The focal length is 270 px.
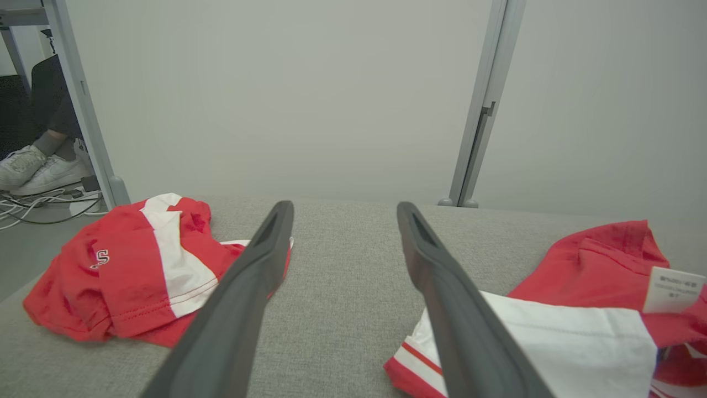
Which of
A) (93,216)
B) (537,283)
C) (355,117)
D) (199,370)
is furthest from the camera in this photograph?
(93,216)

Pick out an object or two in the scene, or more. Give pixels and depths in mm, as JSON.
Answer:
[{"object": "garment", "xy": [597, 260], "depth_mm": 253}]

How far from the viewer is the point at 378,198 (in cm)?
75.3

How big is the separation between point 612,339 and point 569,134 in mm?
662

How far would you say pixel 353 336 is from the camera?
0.724 ft

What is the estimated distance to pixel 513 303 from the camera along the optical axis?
0.191 m

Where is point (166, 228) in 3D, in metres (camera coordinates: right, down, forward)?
(-0.195, 0.037, 0.278)

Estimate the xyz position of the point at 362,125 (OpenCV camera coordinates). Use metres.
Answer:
(0.022, -0.167, 0.671)

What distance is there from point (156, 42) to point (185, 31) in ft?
0.260

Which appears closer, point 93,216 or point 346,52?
point 346,52

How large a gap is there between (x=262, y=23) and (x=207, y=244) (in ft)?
1.742

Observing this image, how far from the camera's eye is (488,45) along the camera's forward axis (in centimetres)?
58.3

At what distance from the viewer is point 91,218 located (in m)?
1.067

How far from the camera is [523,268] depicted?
0.988 feet

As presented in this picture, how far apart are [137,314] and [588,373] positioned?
315 millimetres

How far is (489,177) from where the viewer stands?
0.715 meters

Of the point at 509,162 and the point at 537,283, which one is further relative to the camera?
the point at 509,162

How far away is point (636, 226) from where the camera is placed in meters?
0.293
